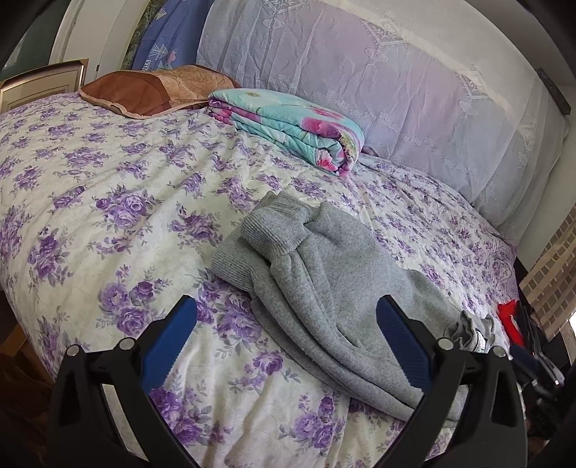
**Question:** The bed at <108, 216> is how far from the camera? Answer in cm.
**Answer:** About 15.3 centimeters.

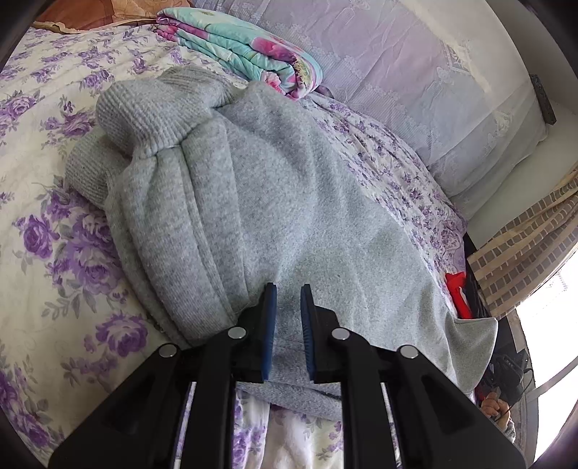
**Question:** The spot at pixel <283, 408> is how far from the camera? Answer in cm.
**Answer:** About 9.9 centimeters.

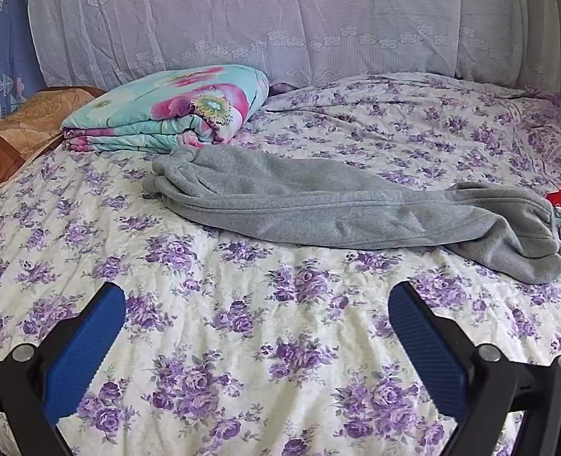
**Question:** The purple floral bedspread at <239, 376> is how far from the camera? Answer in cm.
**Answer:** About 25.0 centimeters.

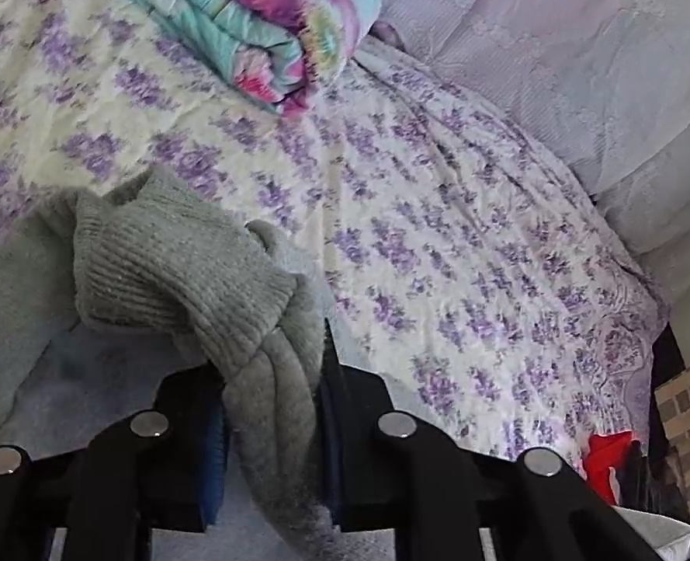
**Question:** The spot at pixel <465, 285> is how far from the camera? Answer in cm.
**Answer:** About 63.6 centimeters.

